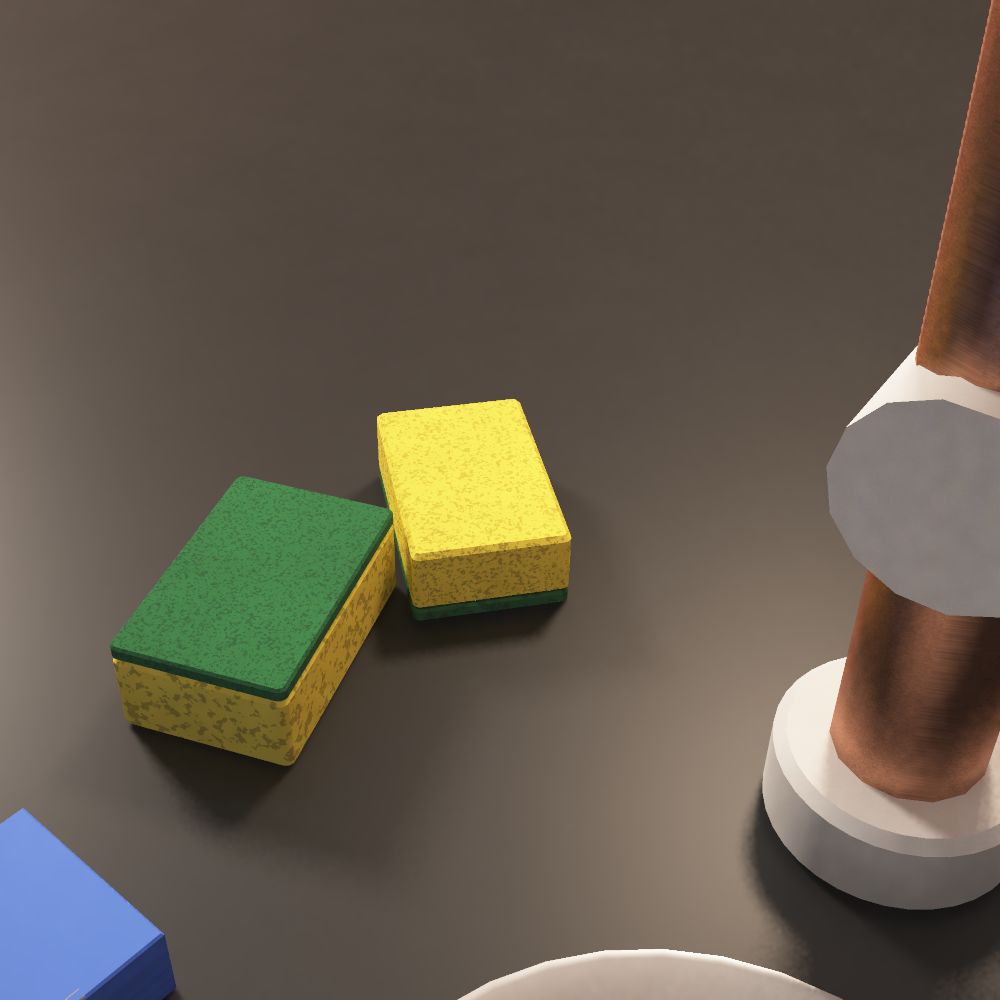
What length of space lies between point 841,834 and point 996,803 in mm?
51

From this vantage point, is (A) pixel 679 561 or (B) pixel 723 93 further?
(B) pixel 723 93

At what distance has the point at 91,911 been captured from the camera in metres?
0.43

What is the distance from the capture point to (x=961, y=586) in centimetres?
38.6

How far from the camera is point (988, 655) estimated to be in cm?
41.7

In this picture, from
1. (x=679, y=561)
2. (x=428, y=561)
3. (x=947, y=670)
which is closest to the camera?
(x=947, y=670)

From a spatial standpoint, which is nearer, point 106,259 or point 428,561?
point 428,561

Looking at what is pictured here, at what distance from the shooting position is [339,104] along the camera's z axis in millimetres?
940

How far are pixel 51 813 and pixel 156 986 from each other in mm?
87

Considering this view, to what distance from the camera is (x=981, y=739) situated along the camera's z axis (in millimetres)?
443

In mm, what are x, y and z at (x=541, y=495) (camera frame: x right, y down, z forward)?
(16, -2, 575)

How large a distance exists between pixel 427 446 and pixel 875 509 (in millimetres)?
248

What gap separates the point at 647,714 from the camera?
1.744ft

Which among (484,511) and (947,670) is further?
(484,511)

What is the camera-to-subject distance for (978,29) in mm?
1057

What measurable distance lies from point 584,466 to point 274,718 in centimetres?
21.1

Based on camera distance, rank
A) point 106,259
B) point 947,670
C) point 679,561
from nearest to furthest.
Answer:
point 947,670
point 679,561
point 106,259

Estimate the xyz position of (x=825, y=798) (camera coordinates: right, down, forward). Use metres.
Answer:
(0.103, 0.094, 0.458)

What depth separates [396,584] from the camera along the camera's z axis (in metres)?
0.58

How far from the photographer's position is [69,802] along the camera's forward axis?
19.53 inches

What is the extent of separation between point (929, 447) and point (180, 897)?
0.27 metres

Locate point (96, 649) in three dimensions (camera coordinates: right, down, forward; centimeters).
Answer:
(-15.4, 5.7, 55.3)

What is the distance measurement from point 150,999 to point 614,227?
0.52 metres
